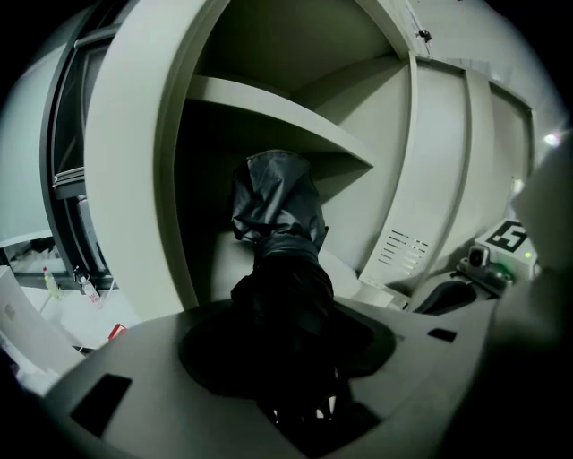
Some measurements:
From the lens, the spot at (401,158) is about 16 cm away.
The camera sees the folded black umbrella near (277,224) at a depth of 12 cm.
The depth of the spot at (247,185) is 12 cm.
